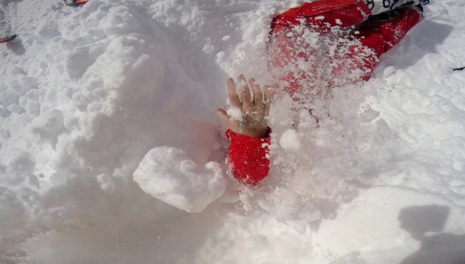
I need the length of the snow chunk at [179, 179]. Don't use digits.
twenty-five centimetres

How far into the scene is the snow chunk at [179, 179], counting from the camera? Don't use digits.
one hundred fifteen centimetres

